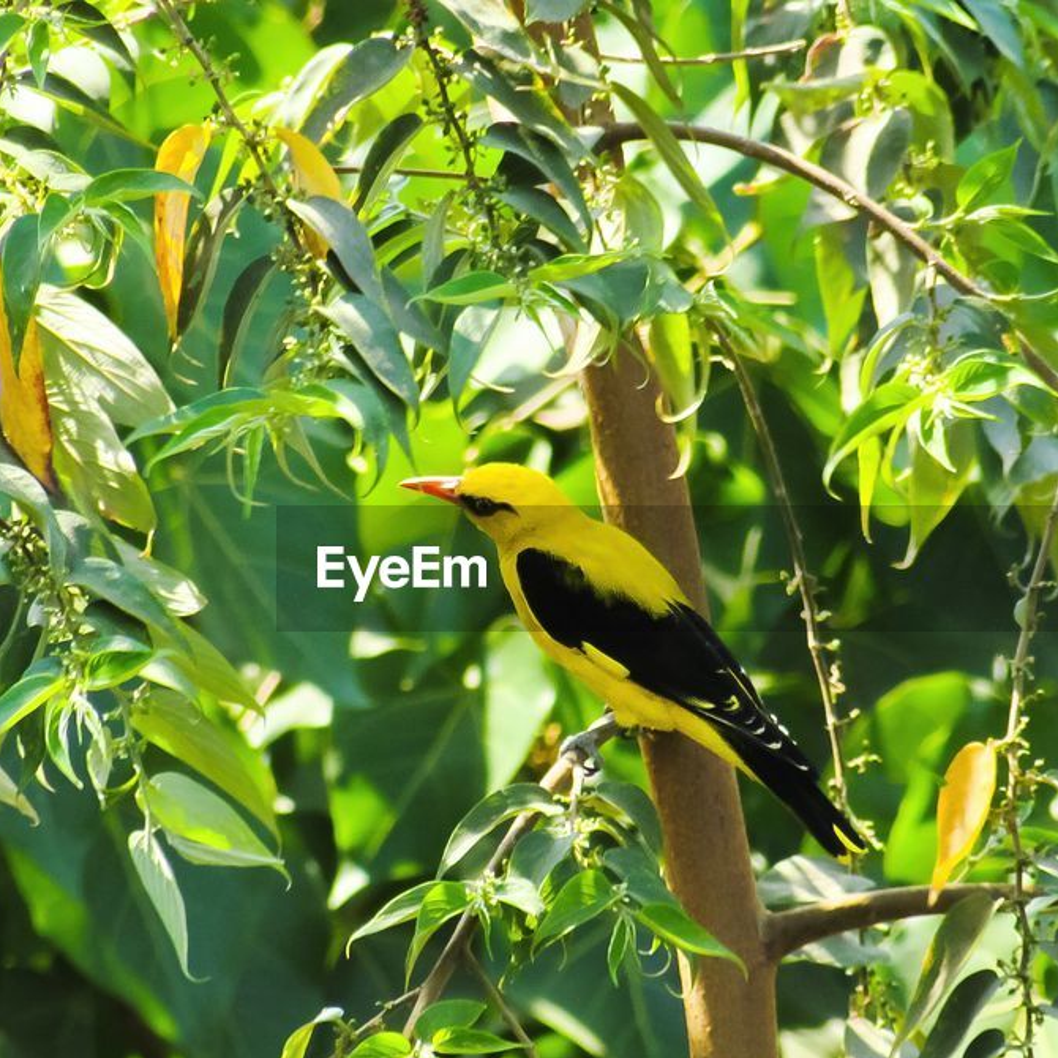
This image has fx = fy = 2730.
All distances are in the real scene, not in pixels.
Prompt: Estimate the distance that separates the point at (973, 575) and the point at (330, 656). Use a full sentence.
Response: As the crow flies, the point at (973, 575) to the point at (330, 656) is 34cm.

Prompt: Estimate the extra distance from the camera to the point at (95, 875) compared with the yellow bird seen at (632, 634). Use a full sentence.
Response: From the camera, the point at (95, 875) is more distant than the yellow bird seen at (632, 634) by 22cm.

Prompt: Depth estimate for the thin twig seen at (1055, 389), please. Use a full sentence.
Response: The camera is separated from the thin twig seen at (1055, 389) by 93cm.

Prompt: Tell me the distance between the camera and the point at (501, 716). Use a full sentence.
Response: The scene depth at the point at (501, 716) is 138cm.

